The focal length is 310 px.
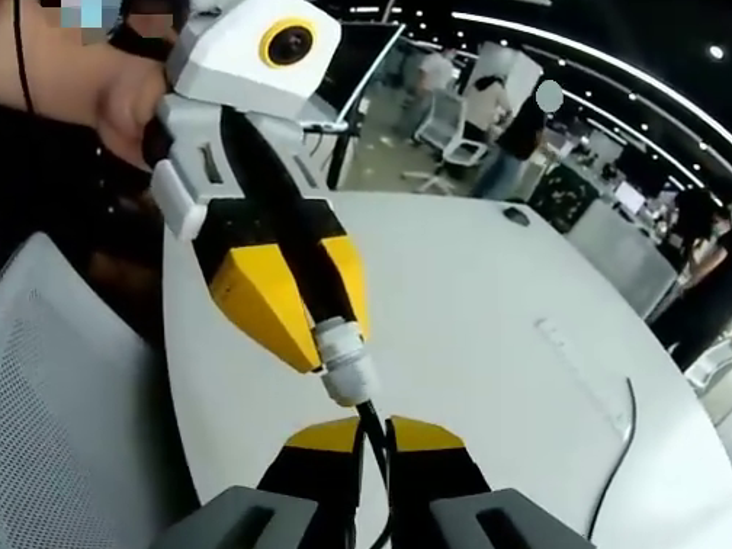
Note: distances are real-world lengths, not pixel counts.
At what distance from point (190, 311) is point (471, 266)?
50.1 centimetres

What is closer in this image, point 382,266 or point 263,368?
point 263,368

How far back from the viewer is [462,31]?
373.6 cm

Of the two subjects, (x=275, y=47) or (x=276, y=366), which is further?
(x=276, y=366)

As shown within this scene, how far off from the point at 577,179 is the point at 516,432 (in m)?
2.625

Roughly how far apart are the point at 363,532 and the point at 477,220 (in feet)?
2.499

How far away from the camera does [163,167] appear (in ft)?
0.320

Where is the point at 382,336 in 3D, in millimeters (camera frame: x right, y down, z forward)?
(22, 80, 392)

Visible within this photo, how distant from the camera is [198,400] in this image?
9.94 inches

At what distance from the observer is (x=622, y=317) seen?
682 millimetres

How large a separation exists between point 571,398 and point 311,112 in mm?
721

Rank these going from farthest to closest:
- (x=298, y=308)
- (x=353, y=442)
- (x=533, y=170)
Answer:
(x=533, y=170)
(x=298, y=308)
(x=353, y=442)

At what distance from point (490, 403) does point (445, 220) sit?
47.4 centimetres

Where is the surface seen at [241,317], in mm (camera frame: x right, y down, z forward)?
(-45, 16, 104)

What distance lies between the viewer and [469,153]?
2432mm

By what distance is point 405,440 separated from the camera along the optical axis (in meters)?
0.086

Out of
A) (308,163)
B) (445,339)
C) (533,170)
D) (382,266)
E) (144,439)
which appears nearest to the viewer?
(308,163)

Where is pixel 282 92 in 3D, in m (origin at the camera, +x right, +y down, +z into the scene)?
(-0.043, -0.095, 0.136)

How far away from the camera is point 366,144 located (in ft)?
11.084

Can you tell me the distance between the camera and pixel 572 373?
0.438m

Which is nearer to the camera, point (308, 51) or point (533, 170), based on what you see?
point (308, 51)

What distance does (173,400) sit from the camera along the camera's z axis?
24.1cm

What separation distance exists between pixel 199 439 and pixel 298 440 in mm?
219
